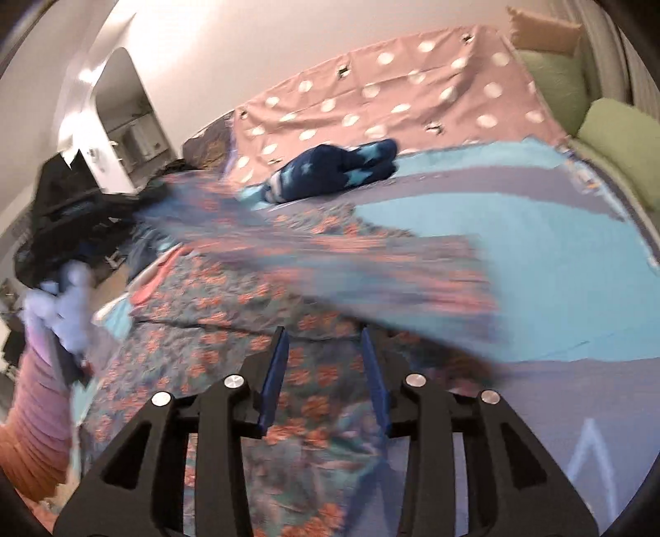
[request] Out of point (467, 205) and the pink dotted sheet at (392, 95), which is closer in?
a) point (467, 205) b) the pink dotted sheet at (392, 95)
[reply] a)
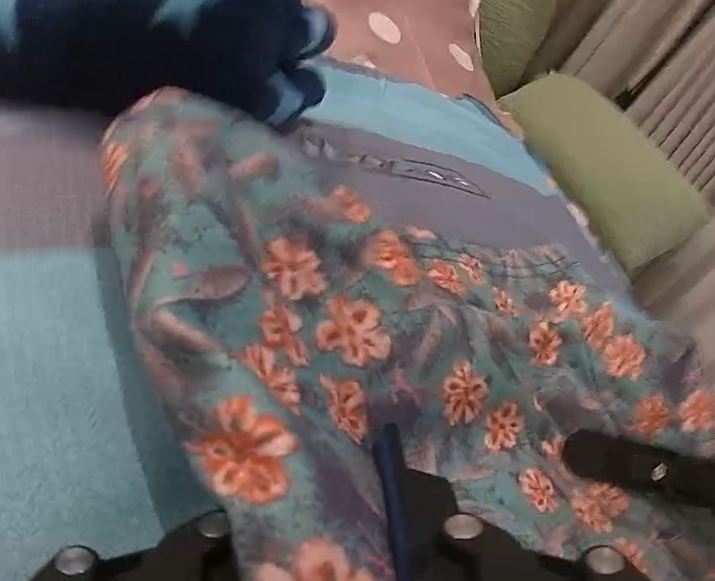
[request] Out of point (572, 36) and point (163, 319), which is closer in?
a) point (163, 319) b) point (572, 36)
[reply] a)
